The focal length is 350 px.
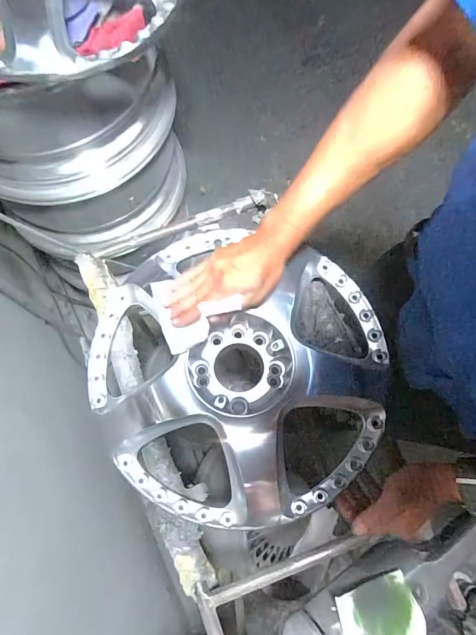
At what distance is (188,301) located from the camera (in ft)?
1.583

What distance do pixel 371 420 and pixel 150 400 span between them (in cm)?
34.7

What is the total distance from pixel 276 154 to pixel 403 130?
1272mm

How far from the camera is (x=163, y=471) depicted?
47.9 centimetres

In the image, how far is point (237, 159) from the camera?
1544mm

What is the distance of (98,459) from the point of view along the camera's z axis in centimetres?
83.5

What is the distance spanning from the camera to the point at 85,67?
491mm

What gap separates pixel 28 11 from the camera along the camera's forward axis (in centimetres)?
46.4

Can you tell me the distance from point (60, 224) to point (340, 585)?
0.869 m

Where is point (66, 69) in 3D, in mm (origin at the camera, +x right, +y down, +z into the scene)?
(-222, -311, 485)

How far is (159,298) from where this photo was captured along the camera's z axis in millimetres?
489

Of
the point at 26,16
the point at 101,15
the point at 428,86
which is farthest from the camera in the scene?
the point at 101,15

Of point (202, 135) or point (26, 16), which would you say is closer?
point (26, 16)

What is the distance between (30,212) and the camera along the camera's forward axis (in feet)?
2.585

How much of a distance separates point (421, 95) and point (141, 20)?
439 millimetres

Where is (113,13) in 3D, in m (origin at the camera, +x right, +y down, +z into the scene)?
(-0.196, -0.462, 0.600)

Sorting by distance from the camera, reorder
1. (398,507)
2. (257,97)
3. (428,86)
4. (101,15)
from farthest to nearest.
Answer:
1. (257,97)
2. (101,15)
3. (398,507)
4. (428,86)

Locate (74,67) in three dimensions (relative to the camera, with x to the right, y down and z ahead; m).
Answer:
(-0.212, -0.314, 0.487)

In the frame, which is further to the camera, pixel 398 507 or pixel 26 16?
pixel 26 16

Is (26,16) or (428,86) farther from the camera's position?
(26,16)

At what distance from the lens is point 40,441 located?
0.741 meters

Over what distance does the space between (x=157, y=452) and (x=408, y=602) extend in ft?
1.188

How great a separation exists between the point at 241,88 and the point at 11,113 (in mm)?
1044
